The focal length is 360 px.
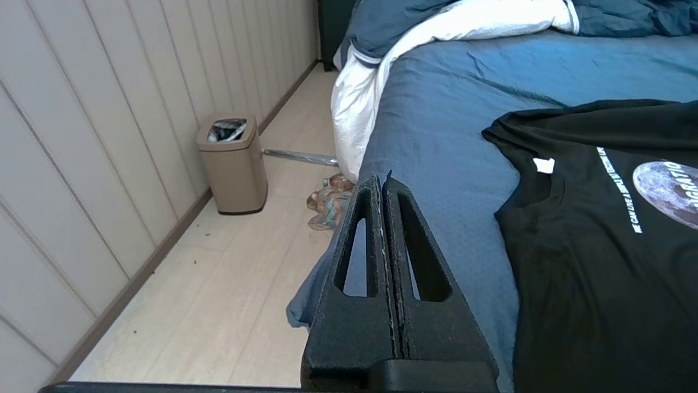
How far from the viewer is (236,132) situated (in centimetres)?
129.8

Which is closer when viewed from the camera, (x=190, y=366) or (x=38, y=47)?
(x=38, y=47)

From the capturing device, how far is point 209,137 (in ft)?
4.192

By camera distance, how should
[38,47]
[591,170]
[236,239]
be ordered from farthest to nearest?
[236,239] > [38,47] > [591,170]

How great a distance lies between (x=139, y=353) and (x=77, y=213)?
43.7cm

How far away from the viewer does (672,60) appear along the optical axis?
0.844 m

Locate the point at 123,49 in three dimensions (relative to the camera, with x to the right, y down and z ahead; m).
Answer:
(-0.611, -0.413, 0.952)

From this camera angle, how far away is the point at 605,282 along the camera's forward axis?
0.337 metres

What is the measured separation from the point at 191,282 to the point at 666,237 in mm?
1209

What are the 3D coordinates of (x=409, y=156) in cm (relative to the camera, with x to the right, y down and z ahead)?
(9.0, -6.7, 53.3)

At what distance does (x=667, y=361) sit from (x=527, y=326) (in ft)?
0.400

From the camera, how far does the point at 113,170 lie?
0.989 meters

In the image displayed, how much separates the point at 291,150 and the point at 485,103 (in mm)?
1216

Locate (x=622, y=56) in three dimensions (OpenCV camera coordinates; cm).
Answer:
(66.7, -35.4, 85.4)

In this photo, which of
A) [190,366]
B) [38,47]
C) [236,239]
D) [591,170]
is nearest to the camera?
[591,170]

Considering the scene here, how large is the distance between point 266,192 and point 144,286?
0.553m

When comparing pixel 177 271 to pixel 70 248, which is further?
pixel 177 271

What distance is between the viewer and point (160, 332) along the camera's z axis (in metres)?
1.064

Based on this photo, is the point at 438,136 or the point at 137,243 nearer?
the point at 438,136

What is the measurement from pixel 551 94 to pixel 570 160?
29.3 cm

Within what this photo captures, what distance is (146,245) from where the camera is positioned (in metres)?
1.171

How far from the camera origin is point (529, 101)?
69.6cm

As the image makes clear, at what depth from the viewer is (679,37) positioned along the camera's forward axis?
935 mm
